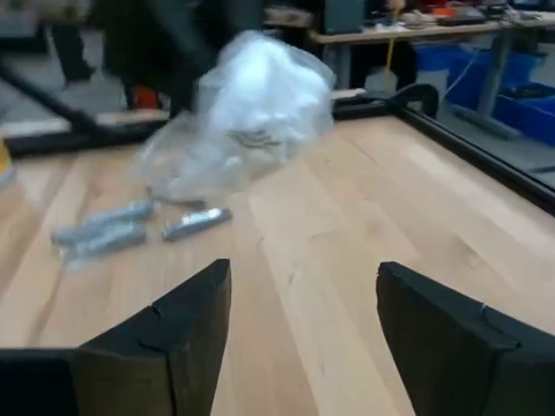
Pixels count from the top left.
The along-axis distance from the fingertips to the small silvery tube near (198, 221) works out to 271 mm.
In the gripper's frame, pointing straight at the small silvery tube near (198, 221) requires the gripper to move down.
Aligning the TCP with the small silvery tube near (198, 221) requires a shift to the left.
